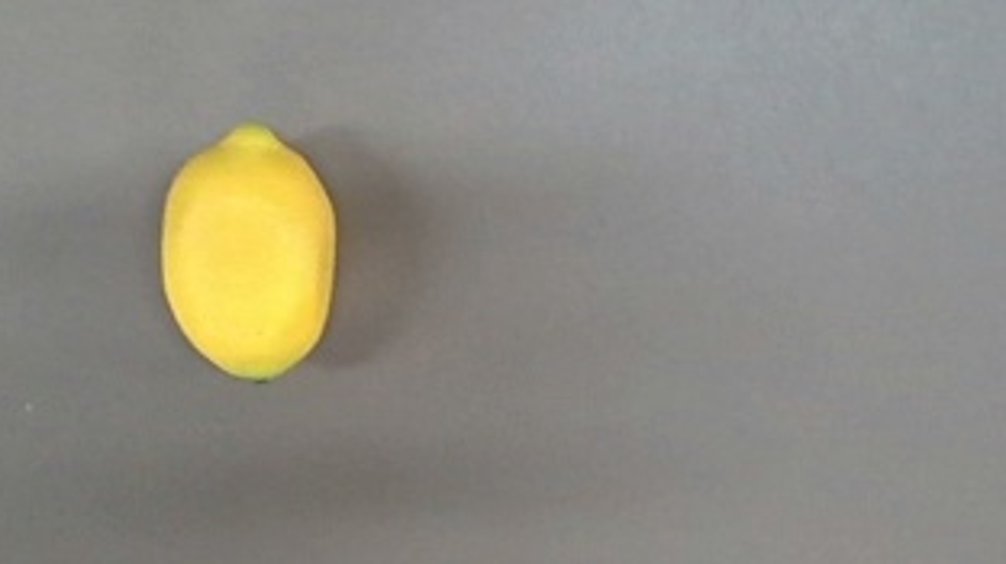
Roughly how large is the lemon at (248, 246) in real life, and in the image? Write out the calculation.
True size ≈ 8.9 cm
Edges: (248, 127), (248, 378)
Apparent size = 378 - 127 = 251 px
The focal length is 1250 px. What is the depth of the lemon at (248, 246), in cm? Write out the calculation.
Distance = focal length · true size / apparent size = 1250 · 8.9 / 251 = 44.3 cm
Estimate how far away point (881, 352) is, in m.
0.490
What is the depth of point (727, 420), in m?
0.499
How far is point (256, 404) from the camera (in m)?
0.500
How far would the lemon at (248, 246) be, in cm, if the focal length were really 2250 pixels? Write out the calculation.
Distance = focal length · true size / apparent size = 2250 · 8.9 / 251 = 79.8 cm
